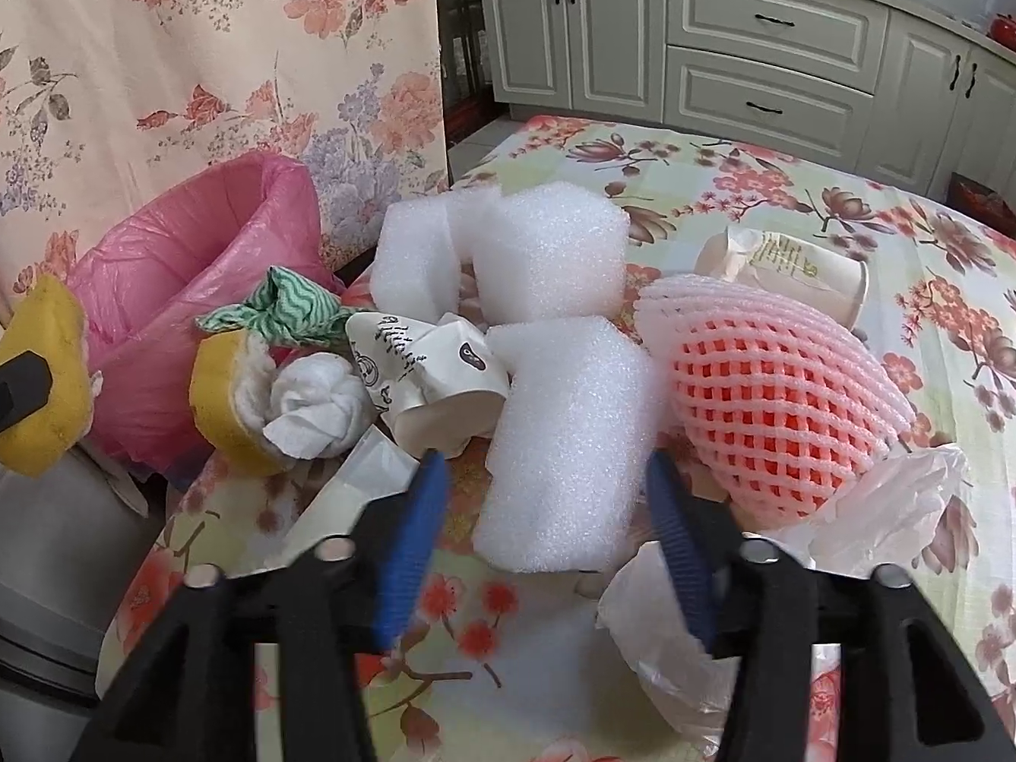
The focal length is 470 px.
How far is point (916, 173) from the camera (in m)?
1.150
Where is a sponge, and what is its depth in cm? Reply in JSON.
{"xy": [235, 370], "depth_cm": 17.0}
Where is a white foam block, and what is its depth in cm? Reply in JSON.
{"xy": [552, 243], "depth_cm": 19.4}
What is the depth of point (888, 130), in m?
1.120
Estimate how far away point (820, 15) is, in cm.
99.5
